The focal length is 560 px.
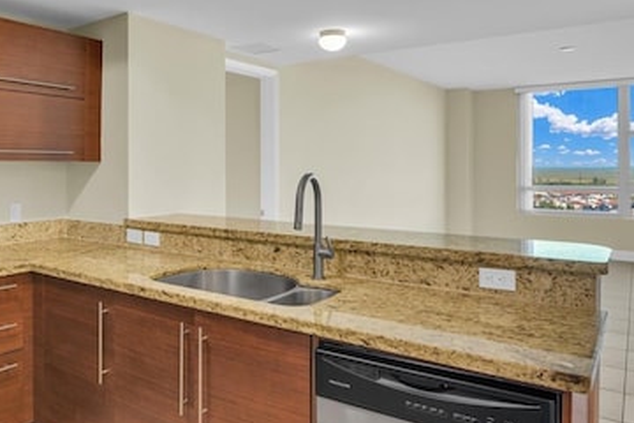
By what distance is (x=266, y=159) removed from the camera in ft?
15.5

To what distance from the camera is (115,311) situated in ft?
7.31

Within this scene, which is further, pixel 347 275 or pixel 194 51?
pixel 194 51

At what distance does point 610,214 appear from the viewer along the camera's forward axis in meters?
8.49

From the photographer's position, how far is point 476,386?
1553mm

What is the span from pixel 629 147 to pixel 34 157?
7.99m

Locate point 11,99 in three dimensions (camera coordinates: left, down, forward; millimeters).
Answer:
(1542, -558, 2569)

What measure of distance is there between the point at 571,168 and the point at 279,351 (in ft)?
25.9

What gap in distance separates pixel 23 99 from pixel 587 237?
313 inches

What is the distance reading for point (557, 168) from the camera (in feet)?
28.9

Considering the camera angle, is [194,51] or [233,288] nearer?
[233,288]

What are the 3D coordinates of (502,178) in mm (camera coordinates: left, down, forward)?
(-2762, -541, 9073)

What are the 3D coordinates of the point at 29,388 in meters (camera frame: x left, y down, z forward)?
(1.34, 0.83, 2.52)

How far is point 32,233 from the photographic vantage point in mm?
3108

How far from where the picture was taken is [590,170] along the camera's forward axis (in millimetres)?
8580

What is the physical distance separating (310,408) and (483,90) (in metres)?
8.08

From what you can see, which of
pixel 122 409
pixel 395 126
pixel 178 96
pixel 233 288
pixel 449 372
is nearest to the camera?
pixel 449 372

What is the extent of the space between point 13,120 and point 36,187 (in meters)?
0.64

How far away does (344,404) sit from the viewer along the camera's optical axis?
1.72 meters

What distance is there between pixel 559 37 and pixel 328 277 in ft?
12.8

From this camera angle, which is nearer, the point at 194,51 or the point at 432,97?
the point at 194,51

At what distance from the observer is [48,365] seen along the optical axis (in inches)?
97.5

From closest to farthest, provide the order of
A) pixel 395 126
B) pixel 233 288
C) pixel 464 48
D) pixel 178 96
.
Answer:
pixel 233 288 → pixel 178 96 → pixel 464 48 → pixel 395 126
